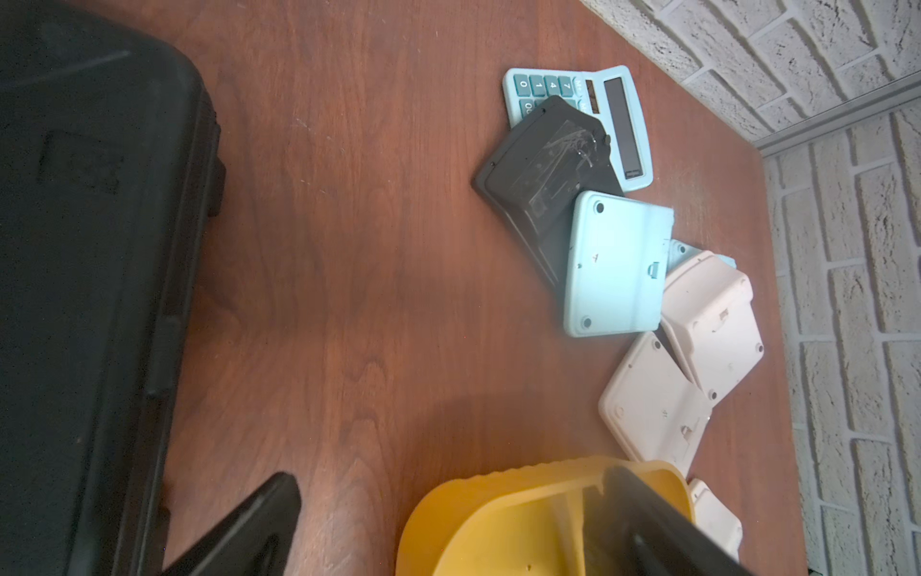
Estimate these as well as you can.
(1) Check: the light blue calculator at <599, 92> lies to the left of the end effector?
Solution: No.
(2) In the camera on the hand, the light blue calculator at <599, 92> is how much up or down from the gripper center line? (in mm) Just the number. Positive means down.
Solution: -114
(3) In the direction the gripper is pointing, how far off is the light blue calculator at <599, 92>? (in mm) Just the number.
Solution: 321
